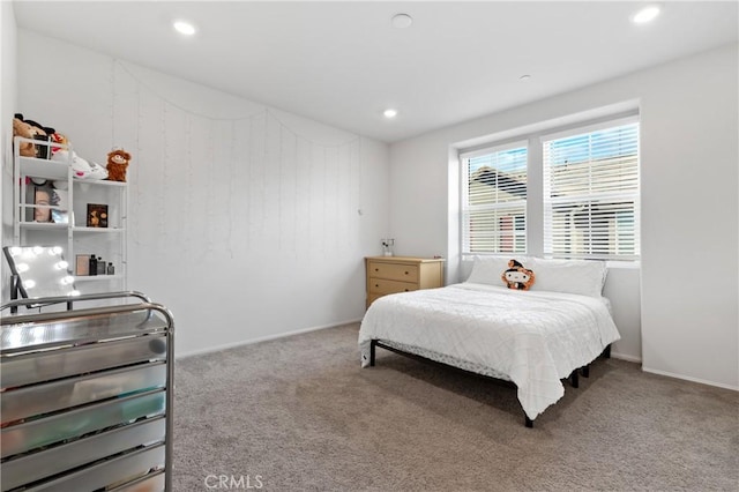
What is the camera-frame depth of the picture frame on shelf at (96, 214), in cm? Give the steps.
Edge pixels: (97, 203), (97, 227)
Actual size across the view ≈ 18.4 cm
Size in the image = 227 - 203 = 24 px
Focal length ≈ 350 px
Depth = focal length * actual size / size in the image = 350 * 18.4 / 24 = 268.3 cm
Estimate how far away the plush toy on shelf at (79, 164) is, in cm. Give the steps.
Edge pixels: (53, 152), (104, 179)
Actual size across the view ≈ 40.8 cm
Size in the image = sqrt((104 - 53)^2 + (179 - 152)^2) = 58 px
Depth = focal length * actual size / size in the image = 350 * 40.8 / 58 = 246.2 cm
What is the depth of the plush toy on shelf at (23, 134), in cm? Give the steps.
Edge pixels: (23, 120), (23, 156)
Actual size across the view ≈ 22.6 cm
Size in the image = 156 - 120 = 36 px
Depth = focal length * actual size / size in the image = 350 * 22.6 / 36 = 219.7 cm
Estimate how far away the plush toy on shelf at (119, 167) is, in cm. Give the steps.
Edge pixels: (118, 148), (118, 182)
Actual size across the view ≈ 25.4 cm
Size in the image = 182 - 148 = 34 px
Depth = focal length * actual size / size in the image = 350 * 25.4 / 34 = 261.5 cm
